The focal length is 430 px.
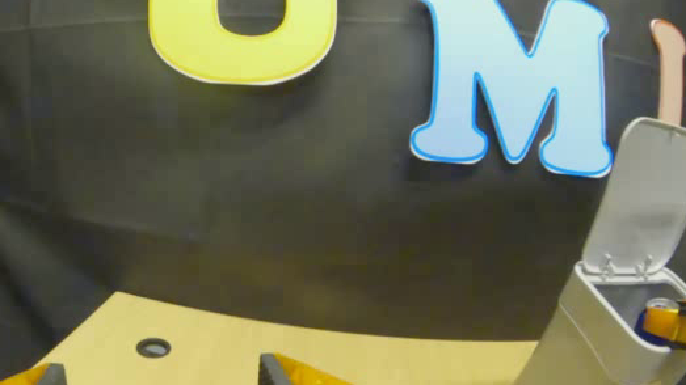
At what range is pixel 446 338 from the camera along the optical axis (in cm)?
77.0

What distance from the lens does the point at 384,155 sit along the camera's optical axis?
2.190ft

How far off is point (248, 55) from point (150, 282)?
52.3 cm

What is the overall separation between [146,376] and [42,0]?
0.822 metres

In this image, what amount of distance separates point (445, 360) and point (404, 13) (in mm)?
687

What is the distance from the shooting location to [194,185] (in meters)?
0.673

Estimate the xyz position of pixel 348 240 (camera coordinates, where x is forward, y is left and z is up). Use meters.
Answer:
(0.702, -0.011, -0.089)

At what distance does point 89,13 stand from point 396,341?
91.9 cm

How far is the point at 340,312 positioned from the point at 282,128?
0.383 meters

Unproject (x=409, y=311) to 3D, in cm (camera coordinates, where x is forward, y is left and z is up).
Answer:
(74.7, -13.8, -23.9)

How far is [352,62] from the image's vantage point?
0.636 meters

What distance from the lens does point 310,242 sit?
27.65 inches

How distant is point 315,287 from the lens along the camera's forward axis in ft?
2.404

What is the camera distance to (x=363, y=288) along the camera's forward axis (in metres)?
0.734

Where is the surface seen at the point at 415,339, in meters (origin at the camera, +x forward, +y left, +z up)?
(0.808, -0.171, -0.327)

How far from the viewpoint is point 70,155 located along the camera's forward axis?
65.4cm

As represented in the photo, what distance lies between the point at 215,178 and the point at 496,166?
474mm

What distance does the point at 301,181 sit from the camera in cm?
67.5
